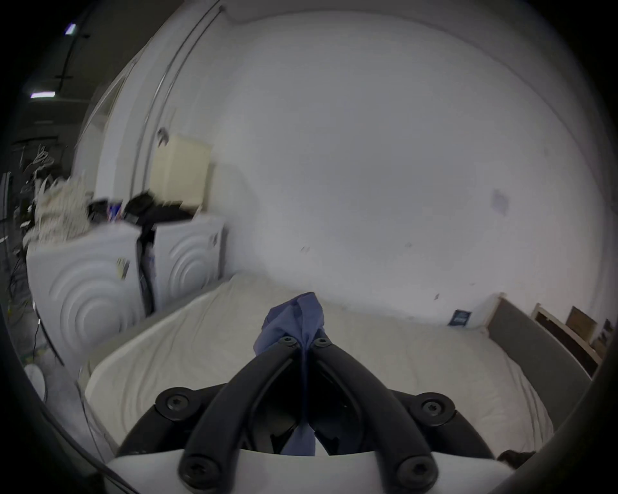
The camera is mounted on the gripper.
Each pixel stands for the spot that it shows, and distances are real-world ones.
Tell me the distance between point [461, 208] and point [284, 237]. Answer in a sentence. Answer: A straight line from point [461, 208] to point [284, 237] would be 1213 millimeters long.
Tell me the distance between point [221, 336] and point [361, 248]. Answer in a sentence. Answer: A straight line from point [221, 336] to point [361, 248] would be 900 millimeters long.
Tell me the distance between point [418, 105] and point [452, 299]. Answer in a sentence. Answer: A straight line from point [418, 105] to point [452, 299] would be 1359 millimeters long.
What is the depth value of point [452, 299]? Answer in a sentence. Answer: Point [452, 299] appears at a camera distance of 1019 millimeters.
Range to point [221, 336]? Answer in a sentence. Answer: The distance between the lens and point [221, 336] is 607 millimeters.
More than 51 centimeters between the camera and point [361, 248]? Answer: yes
